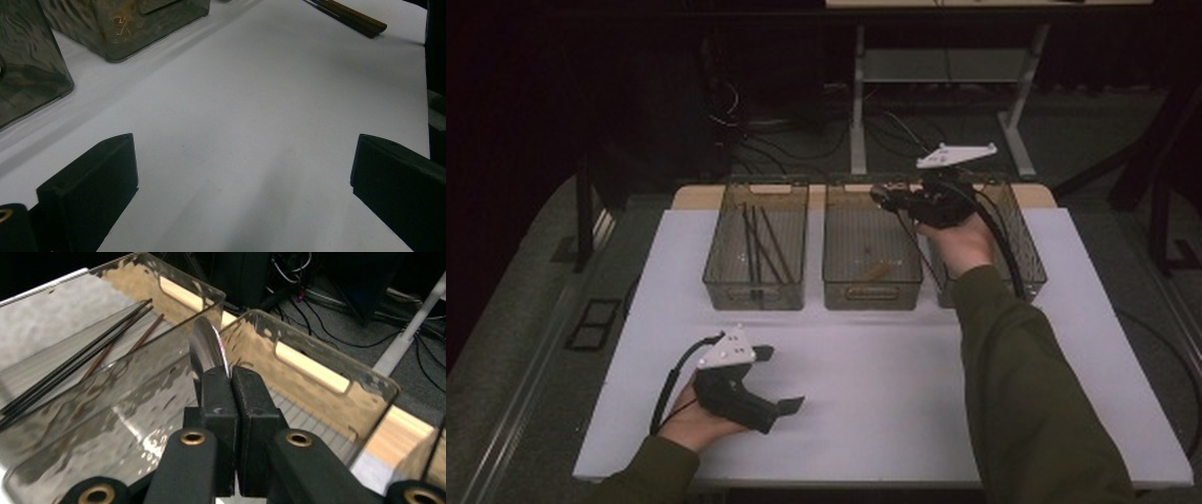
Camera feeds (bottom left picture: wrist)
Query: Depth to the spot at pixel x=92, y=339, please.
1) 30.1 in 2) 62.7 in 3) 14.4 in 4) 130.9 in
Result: 3
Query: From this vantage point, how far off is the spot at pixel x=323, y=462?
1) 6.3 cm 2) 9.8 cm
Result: 1
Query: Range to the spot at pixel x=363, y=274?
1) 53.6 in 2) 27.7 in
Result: 1
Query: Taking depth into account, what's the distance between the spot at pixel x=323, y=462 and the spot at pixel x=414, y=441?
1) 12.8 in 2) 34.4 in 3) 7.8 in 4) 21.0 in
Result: 1
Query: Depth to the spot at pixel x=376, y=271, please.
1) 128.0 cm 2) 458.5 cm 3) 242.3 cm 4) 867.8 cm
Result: 1
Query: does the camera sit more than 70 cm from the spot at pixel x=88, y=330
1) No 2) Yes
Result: 1
